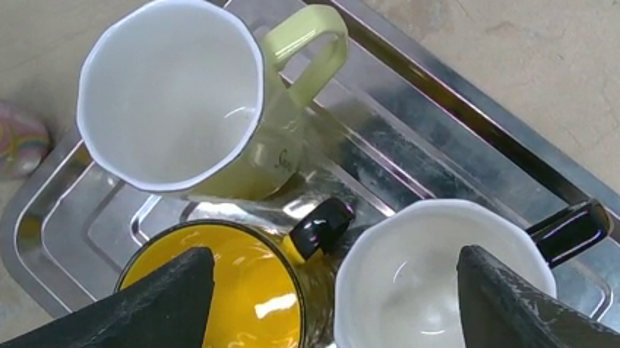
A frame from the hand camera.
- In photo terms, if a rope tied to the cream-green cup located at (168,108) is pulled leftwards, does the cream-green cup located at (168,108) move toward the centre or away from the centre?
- Away from the centre.
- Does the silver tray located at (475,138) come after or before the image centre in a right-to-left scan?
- Before.
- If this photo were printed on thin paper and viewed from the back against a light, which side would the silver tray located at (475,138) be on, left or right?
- Left.
